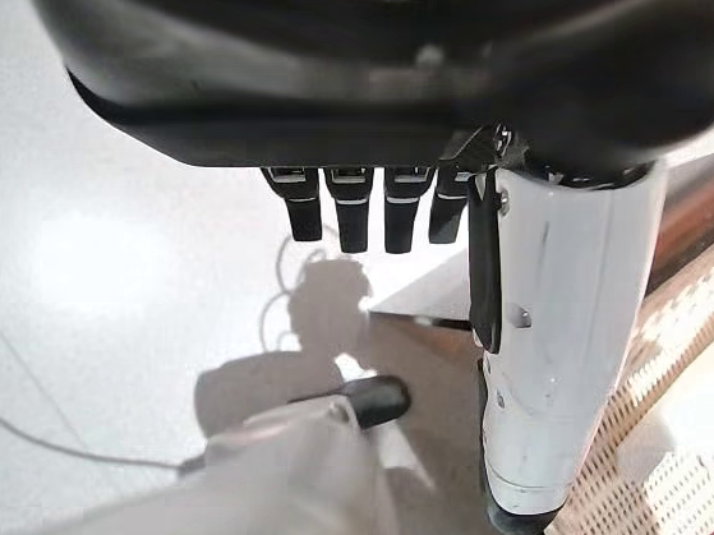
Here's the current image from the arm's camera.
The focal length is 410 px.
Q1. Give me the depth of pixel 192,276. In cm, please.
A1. approx. 59.9 cm

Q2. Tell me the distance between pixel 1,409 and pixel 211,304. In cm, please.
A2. approx. 28.4 cm

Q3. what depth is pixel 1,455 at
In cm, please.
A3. approx. 54.0 cm

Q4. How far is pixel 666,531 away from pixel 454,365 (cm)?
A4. approx. 35.3 cm

